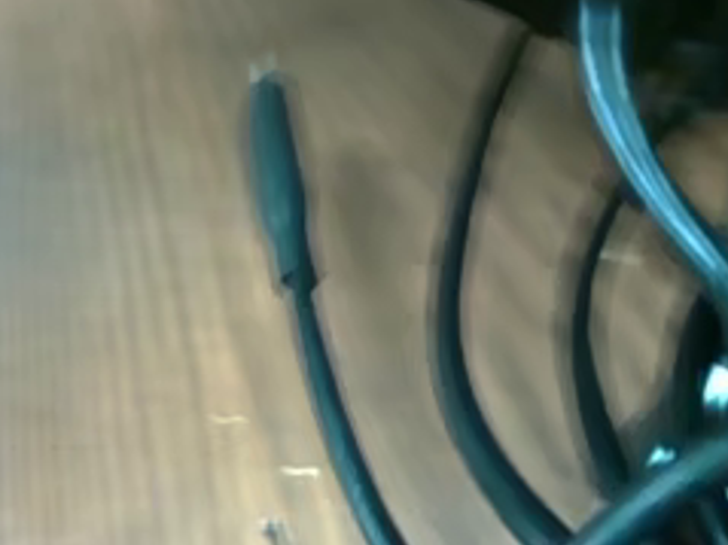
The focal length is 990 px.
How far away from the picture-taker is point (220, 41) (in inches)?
8.64

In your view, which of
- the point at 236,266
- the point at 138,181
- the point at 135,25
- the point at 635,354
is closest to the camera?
the point at 635,354

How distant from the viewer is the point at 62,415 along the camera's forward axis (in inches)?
7.61

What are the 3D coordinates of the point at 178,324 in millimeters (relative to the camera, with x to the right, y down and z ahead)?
(-34, 10, 186)

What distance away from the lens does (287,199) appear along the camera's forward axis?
0.179 meters

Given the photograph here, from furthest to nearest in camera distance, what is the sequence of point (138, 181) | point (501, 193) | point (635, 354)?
point (138, 181)
point (501, 193)
point (635, 354)

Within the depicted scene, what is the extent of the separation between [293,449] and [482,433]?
0.118ft

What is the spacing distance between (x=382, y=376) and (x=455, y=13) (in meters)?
0.070

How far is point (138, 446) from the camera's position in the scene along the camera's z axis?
17.8 centimetres

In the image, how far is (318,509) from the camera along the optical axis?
0.149 metres

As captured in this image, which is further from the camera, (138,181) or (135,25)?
(135,25)

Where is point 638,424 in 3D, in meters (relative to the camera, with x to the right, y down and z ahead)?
(0.036, 0.020, 0.126)

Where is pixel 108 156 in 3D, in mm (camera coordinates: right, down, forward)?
(-56, -26, 224)

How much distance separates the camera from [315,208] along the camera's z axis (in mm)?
179

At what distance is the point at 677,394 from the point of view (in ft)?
0.383

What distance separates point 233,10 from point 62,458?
10.3cm

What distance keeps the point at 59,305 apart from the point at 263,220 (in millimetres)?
54

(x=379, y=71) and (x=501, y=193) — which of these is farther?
(x=379, y=71)

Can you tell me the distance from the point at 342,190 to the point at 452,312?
0.128 feet

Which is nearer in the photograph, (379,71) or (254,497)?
(254,497)

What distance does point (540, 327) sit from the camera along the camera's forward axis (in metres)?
0.141

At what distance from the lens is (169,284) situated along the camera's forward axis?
0.193 m

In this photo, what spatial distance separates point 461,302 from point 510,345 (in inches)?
0.46
